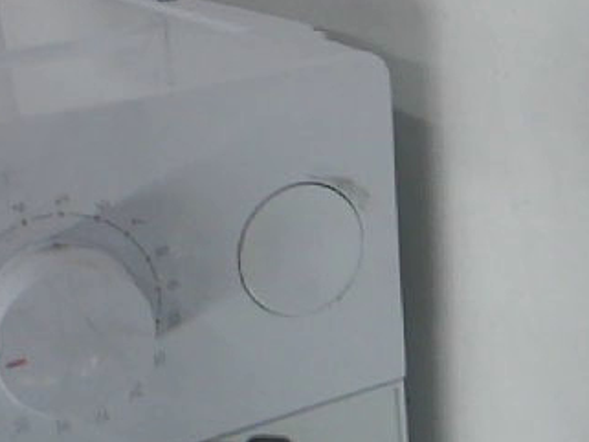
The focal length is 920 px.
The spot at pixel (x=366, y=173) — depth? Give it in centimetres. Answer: Maybe 23.5 centimetres.
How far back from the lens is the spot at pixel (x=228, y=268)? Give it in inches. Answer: Somewhere near 8.9 inches.
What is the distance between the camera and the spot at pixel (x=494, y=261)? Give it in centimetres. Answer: Approximately 23.6 centimetres.
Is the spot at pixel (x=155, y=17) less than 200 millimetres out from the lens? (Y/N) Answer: N
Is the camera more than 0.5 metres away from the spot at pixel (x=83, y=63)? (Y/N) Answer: N
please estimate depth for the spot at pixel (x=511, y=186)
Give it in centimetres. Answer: That's 22.6 centimetres.
